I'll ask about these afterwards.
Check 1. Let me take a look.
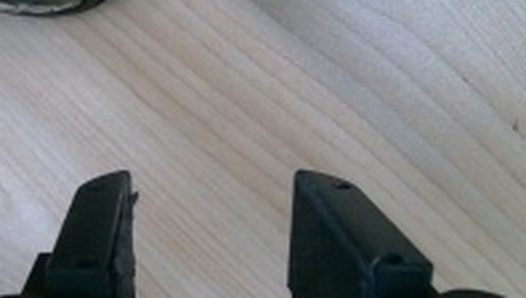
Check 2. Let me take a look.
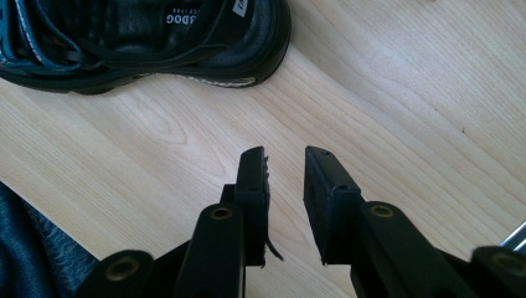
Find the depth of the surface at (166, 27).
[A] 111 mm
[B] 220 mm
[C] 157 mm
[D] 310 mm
[C] 157 mm

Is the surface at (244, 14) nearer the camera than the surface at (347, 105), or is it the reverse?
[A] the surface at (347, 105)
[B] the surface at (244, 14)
[B] the surface at (244, 14)

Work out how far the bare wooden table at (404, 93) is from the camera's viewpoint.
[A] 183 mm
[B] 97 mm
[A] 183 mm

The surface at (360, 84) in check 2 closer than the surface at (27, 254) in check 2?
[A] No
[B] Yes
[B] Yes

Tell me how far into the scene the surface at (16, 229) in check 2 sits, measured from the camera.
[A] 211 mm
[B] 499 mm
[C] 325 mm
[A] 211 mm

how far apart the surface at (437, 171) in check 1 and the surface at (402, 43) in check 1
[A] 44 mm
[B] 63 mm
[A] 44 mm

